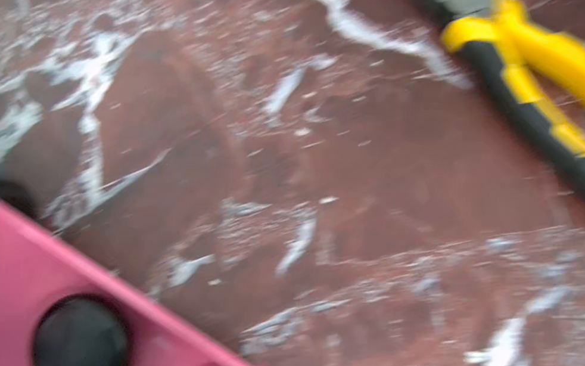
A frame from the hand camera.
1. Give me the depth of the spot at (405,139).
9.8 inches
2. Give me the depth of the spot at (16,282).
7.0 inches
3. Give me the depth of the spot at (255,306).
8.1 inches
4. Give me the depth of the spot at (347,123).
9.8 inches
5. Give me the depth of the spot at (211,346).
6.3 inches
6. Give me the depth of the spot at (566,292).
9.1 inches
